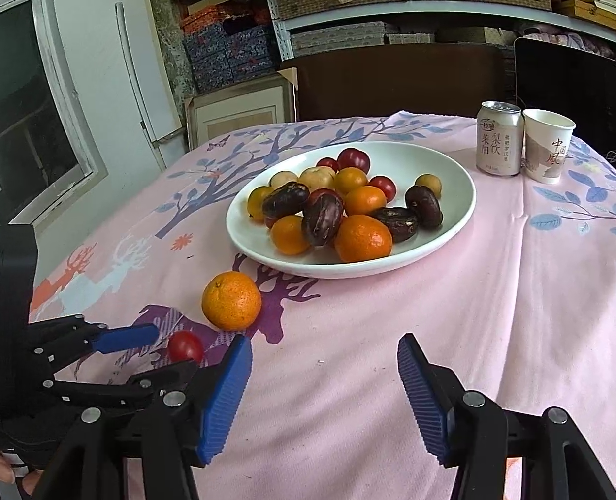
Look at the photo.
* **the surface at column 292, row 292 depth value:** 10.0 inches
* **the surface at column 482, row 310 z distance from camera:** 7.6 inches
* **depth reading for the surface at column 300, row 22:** 39.2 inches
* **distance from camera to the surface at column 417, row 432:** 5.5 inches
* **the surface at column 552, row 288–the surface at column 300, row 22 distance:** 50.6 inches
